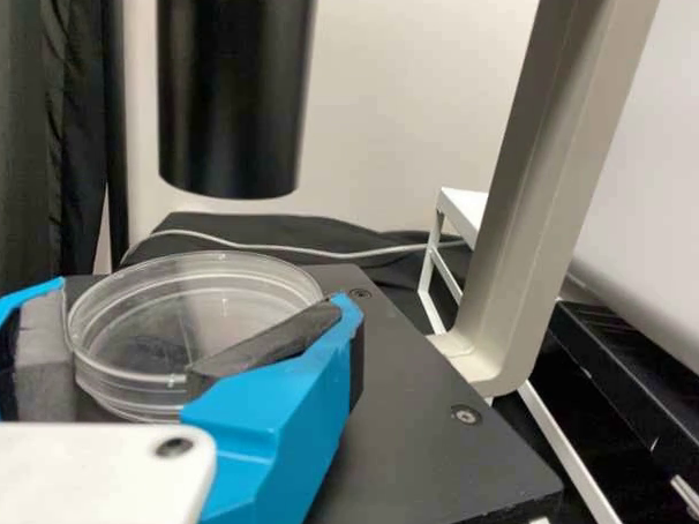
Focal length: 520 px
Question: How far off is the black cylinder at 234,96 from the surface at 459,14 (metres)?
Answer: The distance separating the surface at 459,14 and the black cylinder at 234,96 is roughly 0.621 m.

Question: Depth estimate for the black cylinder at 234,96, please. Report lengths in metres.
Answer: The image puts the black cylinder at 234,96 at a depth of 0.135 m.

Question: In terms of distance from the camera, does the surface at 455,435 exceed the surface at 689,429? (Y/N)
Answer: N

